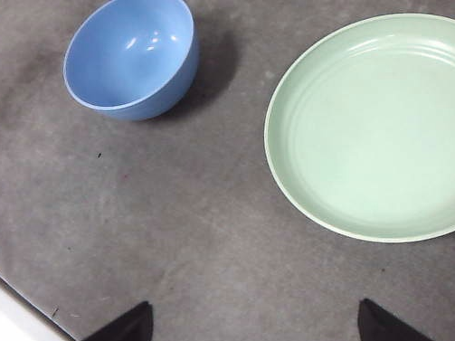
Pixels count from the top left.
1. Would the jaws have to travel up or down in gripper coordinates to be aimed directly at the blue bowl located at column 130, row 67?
up
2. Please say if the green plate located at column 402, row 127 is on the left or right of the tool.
right
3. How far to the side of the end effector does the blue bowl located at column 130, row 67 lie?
left: 13.2 cm
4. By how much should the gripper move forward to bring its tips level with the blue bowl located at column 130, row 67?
35.7 cm
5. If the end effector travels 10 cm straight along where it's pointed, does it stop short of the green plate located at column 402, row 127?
yes
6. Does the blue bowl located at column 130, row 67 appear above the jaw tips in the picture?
yes
